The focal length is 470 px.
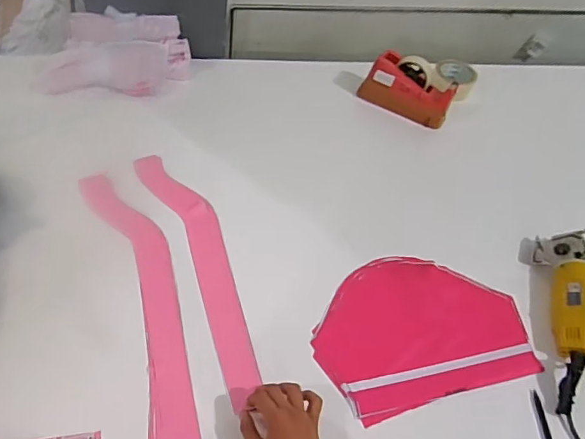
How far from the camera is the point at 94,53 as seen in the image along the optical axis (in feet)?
3.365

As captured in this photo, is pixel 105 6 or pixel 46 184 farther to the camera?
pixel 105 6

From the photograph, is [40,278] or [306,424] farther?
[40,278]

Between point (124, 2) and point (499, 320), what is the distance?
99.6 cm

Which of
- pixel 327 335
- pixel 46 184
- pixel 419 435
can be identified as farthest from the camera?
pixel 46 184

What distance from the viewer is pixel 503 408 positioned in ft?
2.385

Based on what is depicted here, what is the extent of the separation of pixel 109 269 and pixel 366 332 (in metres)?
0.441

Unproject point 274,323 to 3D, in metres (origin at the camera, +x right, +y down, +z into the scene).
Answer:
(-0.032, 0.172, 0.751)

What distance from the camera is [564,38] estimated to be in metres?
1.678

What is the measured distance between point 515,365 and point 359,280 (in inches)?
10.92

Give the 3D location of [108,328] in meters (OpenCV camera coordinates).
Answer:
(-0.291, 0.171, 0.688)

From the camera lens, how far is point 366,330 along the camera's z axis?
775 millimetres

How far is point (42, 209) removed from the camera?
800mm

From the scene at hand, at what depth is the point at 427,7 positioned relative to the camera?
1.526 m

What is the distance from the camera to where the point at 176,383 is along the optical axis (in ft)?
2.144

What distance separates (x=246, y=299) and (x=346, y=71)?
0.666 meters

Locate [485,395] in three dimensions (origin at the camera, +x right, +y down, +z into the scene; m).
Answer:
(0.290, 0.272, 0.735)

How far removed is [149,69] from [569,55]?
1.378 meters

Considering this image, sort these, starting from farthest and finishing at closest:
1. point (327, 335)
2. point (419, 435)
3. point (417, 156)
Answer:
1. point (417, 156)
2. point (327, 335)
3. point (419, 435)

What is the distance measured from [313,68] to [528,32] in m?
0.790

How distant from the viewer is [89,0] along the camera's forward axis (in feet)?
3.453

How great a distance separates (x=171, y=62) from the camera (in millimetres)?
1099

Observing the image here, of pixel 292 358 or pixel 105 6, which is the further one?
pixel 105 6
